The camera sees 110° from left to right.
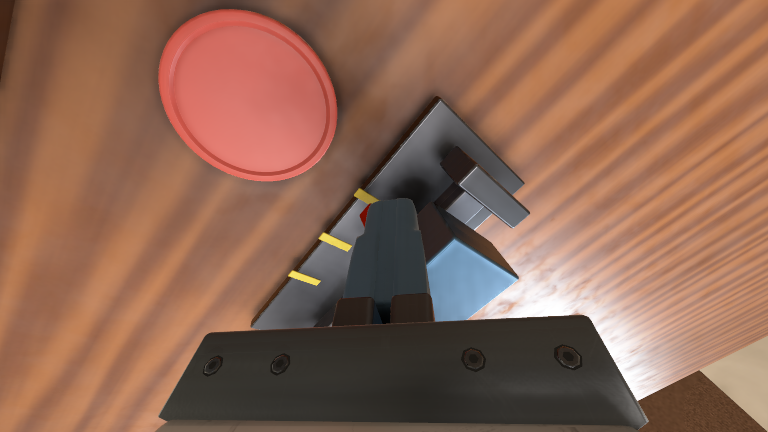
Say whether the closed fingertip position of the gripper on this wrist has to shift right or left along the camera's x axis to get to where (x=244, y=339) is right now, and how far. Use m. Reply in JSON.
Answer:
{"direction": "left", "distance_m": 0.042}

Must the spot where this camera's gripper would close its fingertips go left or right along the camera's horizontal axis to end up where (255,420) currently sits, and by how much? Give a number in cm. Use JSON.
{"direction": "left", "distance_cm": 3.3}

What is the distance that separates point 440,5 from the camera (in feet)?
0.551

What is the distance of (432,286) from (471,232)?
0.050 meters

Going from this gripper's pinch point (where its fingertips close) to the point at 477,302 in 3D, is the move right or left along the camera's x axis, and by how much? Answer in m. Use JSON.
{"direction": "right", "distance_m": 0.060}

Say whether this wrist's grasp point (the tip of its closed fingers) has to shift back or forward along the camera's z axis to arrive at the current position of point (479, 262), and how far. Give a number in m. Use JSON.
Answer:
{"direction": "forward", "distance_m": 0.037}

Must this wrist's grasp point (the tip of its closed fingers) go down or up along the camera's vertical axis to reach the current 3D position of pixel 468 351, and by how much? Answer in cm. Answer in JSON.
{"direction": "down", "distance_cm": 2.1}

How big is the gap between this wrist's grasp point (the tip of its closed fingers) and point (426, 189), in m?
0.104

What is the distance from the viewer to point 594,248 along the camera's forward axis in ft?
1.164

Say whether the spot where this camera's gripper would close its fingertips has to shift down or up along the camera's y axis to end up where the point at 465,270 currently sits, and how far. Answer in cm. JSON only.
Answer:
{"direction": "down", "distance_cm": 2.7}

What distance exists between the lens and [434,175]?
22.0 cm

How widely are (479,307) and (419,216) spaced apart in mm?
82

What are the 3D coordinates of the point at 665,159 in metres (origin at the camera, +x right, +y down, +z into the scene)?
(0.297, -0.060, 0.288)

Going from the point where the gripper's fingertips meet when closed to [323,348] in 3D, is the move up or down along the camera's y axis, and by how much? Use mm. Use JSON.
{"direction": "down", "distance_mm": 24}

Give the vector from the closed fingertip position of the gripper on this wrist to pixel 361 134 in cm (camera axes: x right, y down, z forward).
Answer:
(-2.3, -6.8, 7.3)

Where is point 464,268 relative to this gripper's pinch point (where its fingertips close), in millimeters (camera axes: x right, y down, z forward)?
(43, 25, 38)

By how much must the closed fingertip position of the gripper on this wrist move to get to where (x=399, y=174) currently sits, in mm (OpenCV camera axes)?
(6, -39, 82)

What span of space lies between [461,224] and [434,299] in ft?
0.178

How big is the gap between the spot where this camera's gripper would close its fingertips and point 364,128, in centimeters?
10.3

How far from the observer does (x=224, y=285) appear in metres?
0.259
